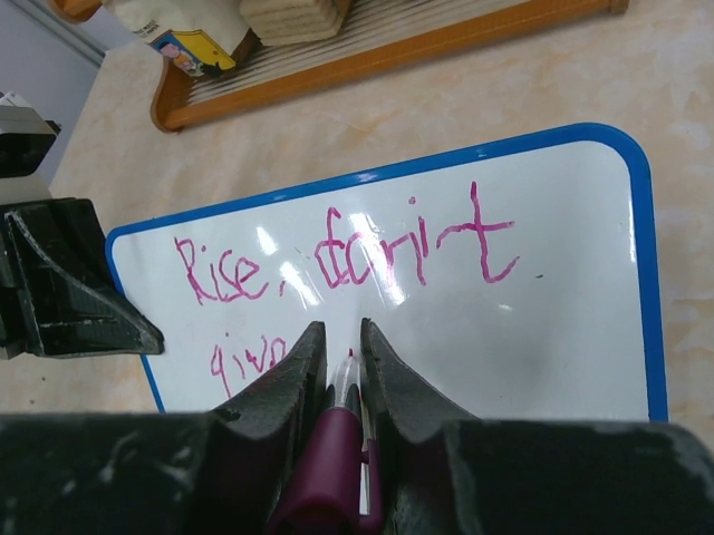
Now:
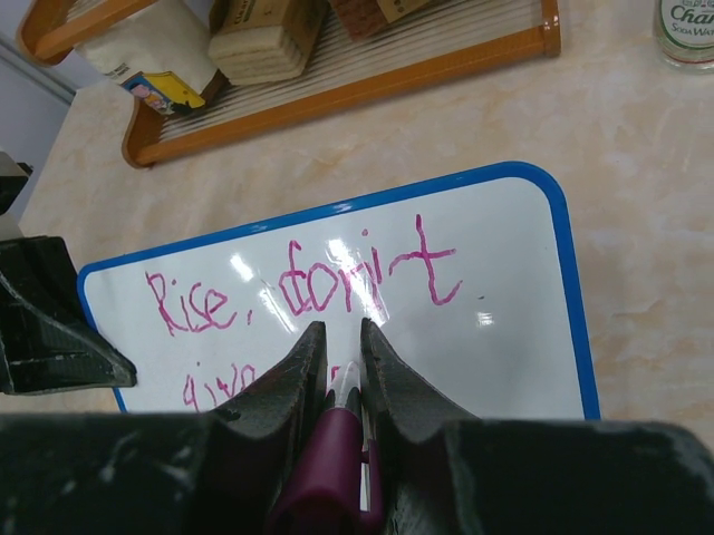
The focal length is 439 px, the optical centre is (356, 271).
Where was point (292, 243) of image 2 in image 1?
[331, 210]
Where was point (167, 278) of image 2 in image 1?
[197, 244]
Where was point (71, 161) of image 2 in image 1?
[101, 124]
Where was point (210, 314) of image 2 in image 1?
[240, 284]
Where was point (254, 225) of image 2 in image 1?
[290, 190]
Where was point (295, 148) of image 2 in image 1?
[328, 114]
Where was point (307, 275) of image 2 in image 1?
[346, 246]
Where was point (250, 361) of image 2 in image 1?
[281, 334]
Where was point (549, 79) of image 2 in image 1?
[612, 39]
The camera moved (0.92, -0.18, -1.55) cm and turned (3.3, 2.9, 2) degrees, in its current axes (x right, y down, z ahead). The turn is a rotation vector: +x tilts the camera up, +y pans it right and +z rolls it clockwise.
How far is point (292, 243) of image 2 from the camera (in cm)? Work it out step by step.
Same point in image 1: (331, 210)
Lens distortion: small
Corrected for the turn = (331, 210) rotated by (-3.3, -2.9, -2) degrees = (307, 237)
Parallax in x = 307 - 292 = 15 px
Pixels from centre = 307 - 356 = -49 px
Depth = (focal length * move right - pixels from centre * move ahead) / parallax = (439 * 0.92 - (-49) * (-1.55)) / 15 = (403.88 - 75.95) / 15 = 327.93 / 15 = 21.9 cm
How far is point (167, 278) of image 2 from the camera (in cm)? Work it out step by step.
Same point in image 1: (197, 244)
Lens distortion: small
Corrected for the turn = (197, 244) rotated by (-3.3, -2.9, -2) degrees = (171, 275)
Parallax in x = 171 - 167 = 4 px, too small to triangulate
Depth by eye ≈ 25.7 cm
